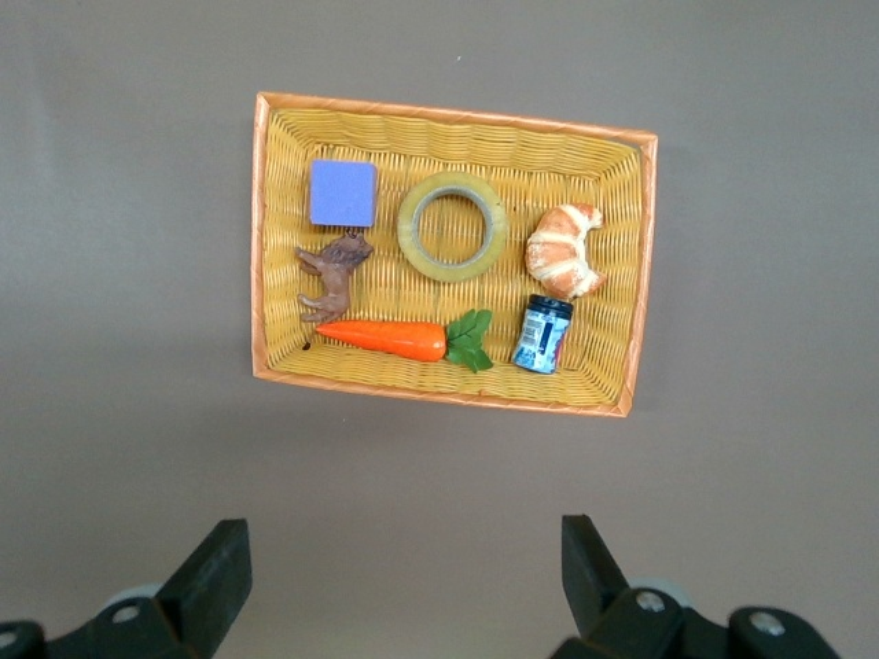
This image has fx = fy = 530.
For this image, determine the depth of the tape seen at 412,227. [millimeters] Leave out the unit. 541
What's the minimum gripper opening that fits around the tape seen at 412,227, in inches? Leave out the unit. 4.4
